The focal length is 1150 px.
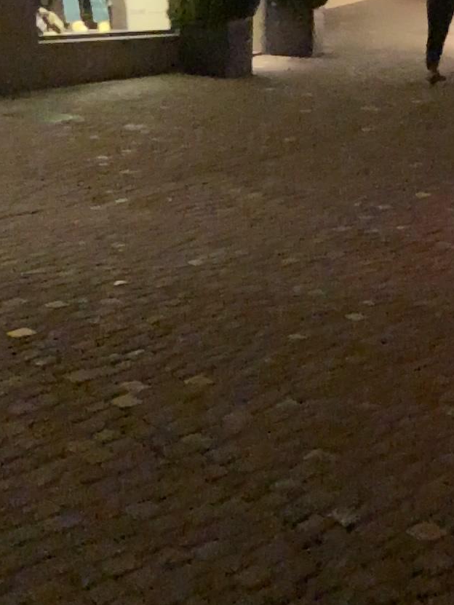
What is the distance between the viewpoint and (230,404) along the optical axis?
3840 mm

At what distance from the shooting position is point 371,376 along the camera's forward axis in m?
4.10

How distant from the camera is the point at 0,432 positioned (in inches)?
142

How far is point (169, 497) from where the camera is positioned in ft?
10.5

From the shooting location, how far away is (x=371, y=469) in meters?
3.38

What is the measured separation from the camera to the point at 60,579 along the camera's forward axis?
2.78 m
